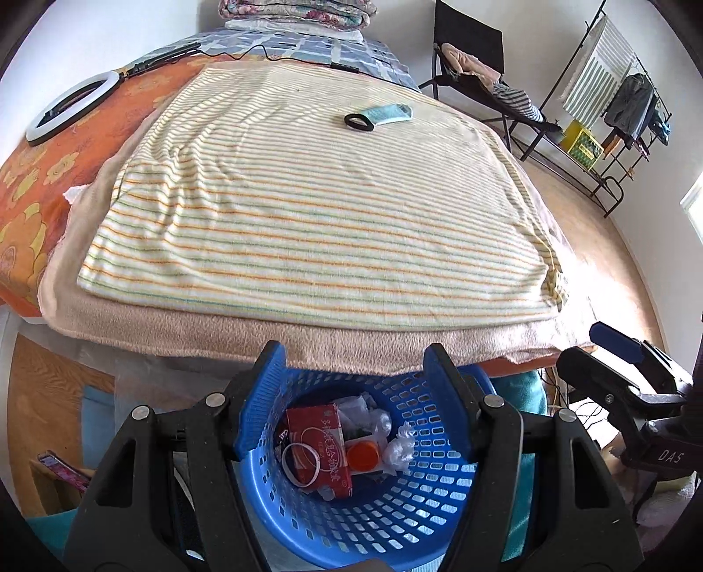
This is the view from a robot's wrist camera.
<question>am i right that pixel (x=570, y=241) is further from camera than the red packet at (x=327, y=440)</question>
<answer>yes</answer>
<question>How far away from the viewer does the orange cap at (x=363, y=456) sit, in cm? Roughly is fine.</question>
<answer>About 32 cm.</answer>
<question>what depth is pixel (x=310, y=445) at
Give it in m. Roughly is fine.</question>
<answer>Approximately 0.32 m.</answer>
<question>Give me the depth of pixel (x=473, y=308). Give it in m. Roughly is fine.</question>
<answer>I'd say 0.20 m.</answer>
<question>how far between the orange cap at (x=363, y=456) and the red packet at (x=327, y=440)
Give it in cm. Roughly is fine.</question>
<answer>That's roughly 5 cm.</answer>
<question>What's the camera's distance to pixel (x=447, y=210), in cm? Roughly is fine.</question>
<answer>Approximately 26 cm.</answer>
